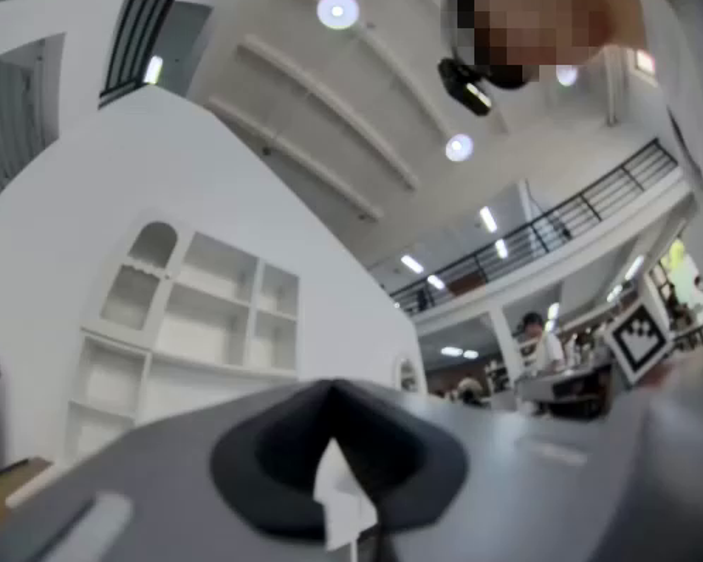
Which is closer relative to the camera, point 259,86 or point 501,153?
point 259,86

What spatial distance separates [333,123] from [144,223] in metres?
4.743

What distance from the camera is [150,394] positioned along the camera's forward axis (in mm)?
643

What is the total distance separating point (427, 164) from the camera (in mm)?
5104

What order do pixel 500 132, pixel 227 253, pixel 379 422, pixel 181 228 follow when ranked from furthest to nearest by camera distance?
1. pixel 500 132
2. pixel 227 253
3. pixel 181 228
4. pixel 379 422

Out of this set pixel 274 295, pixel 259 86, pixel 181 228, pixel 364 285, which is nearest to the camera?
pixel 181 228

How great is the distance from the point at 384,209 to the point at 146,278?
6252 mm

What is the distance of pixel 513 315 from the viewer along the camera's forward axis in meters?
4.312

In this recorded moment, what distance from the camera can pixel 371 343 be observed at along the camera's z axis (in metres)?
1.987

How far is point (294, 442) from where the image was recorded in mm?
85

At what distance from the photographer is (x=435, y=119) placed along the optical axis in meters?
4.077

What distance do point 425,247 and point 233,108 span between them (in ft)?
20.672

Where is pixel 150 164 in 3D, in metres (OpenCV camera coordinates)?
(-1.362, -0.805, 0.967)

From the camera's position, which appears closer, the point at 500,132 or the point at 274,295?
the point at 274,295

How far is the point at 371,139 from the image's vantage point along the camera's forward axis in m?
4.409

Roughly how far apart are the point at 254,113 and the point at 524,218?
7.892 metres

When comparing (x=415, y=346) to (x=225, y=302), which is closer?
(x=225, y=302)

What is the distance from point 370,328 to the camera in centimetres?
208.1

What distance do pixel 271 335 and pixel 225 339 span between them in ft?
0.973

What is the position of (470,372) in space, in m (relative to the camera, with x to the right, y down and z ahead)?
(4.005, 3.024, 6.430)

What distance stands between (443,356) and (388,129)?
261.89 inches

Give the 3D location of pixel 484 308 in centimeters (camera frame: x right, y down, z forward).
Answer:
(273.9, 57.1, 404.5)

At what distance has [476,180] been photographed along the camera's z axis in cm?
508.3
